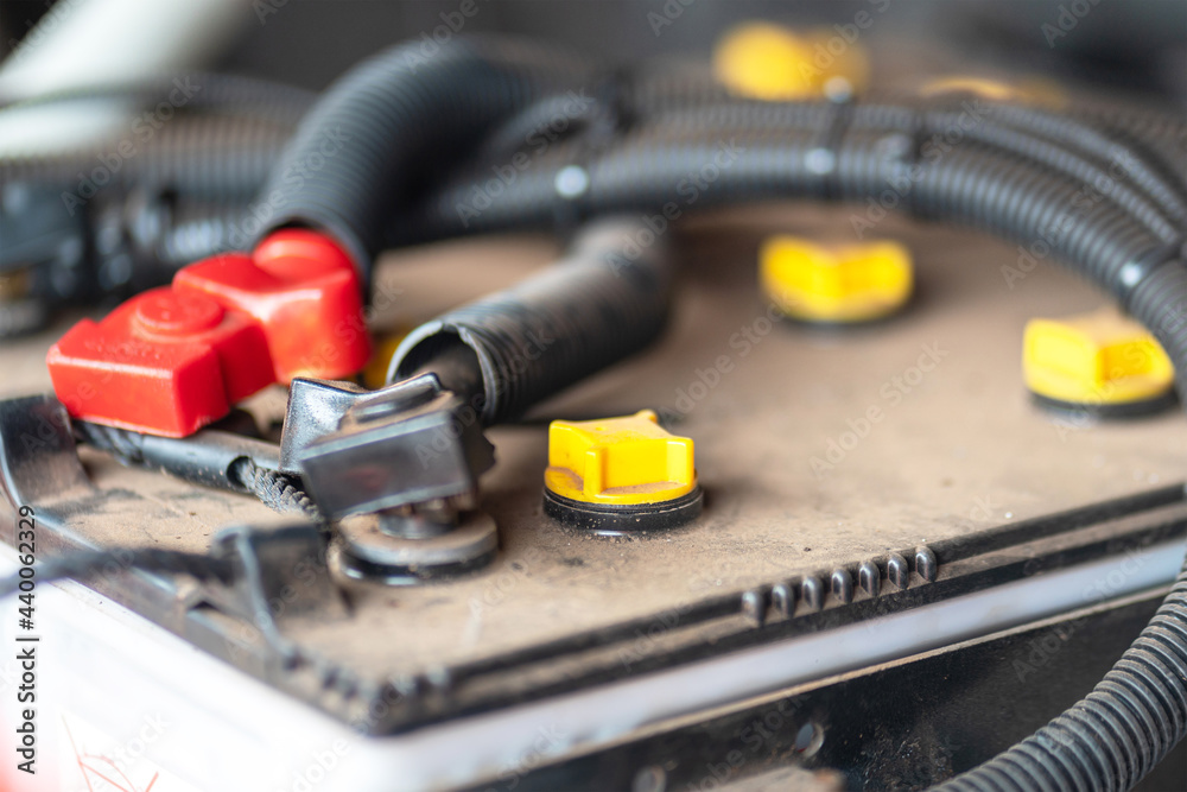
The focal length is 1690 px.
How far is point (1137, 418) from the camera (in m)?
0.39
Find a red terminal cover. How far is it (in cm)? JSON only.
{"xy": [215, 339], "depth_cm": 35.6}
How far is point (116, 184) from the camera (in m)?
0.48
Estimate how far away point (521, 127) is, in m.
0.47
